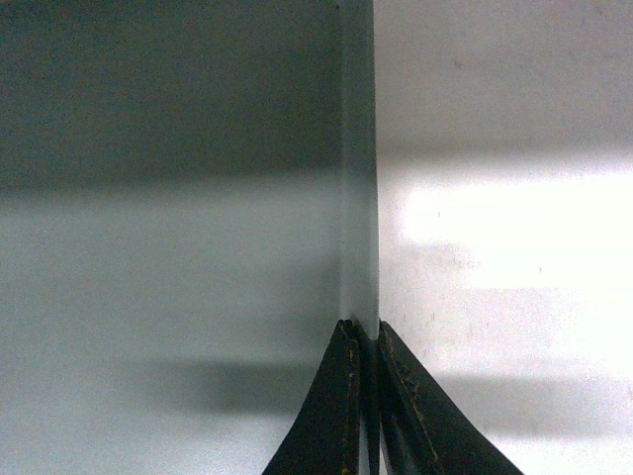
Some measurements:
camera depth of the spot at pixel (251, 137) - 12 centimeters
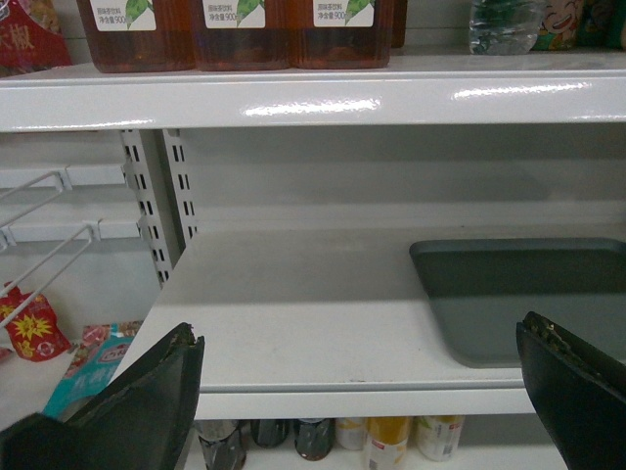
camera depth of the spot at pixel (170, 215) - 69 centimeters
